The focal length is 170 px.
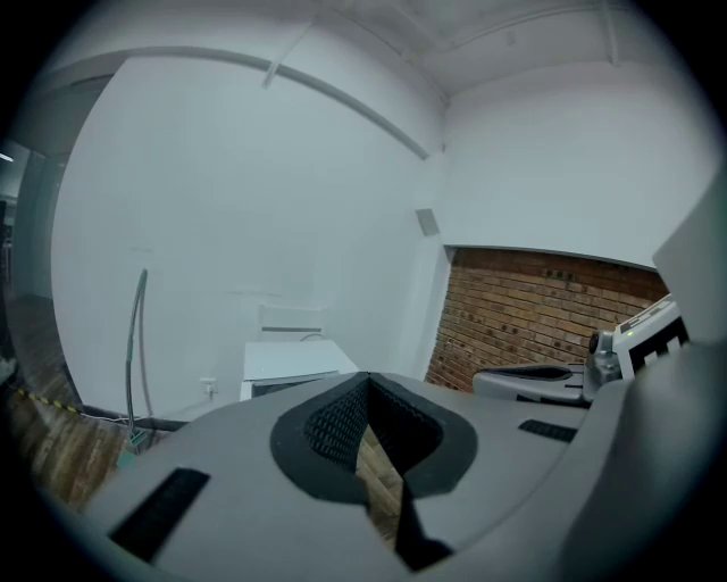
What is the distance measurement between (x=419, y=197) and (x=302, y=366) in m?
1.344

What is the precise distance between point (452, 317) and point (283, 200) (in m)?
1.385

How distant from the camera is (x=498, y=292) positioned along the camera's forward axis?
102.1 cm

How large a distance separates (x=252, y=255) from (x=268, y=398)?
798 millimetres

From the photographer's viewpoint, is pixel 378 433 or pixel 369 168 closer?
pixel 378 433

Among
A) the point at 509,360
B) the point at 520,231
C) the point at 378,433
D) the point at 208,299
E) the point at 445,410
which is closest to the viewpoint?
the point at 445,410

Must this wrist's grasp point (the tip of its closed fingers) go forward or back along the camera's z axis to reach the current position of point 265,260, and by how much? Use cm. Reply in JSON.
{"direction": "forward", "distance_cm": 61.3}

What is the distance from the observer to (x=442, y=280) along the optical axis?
1304 millimetres

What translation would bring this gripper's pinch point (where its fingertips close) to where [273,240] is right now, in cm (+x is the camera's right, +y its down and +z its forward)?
(-43.6, -28.0, 61.5)

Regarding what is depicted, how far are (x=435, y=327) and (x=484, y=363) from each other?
1.552ft

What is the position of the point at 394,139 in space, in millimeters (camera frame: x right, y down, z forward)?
(207, -1063, 976)

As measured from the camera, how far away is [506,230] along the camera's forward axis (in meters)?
0.870

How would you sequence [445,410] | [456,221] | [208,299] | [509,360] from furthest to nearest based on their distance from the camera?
1. [456,221]
2. [509,360]
3. [208,299]
4. [445,410]

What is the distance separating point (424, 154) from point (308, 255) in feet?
3.992

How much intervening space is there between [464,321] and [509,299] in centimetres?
36.8

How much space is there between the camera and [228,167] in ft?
1.760

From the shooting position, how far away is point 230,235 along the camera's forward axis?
24.20 inches

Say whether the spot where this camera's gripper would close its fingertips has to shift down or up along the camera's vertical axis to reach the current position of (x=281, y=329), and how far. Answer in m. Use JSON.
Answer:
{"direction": "down", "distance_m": 0.148}

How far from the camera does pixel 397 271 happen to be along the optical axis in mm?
1195

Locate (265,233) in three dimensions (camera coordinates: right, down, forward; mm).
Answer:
(-458, -254, 699)

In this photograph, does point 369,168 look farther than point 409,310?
No

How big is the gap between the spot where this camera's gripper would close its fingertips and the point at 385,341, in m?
1.205

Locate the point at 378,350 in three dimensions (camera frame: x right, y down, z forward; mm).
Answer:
(100, 460, 1234)

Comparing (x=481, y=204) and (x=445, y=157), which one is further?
(x=445, y=157)

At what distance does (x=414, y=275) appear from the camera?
4.315 feet

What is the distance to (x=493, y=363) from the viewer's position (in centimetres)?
98.0

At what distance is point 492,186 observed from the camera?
91.5cm
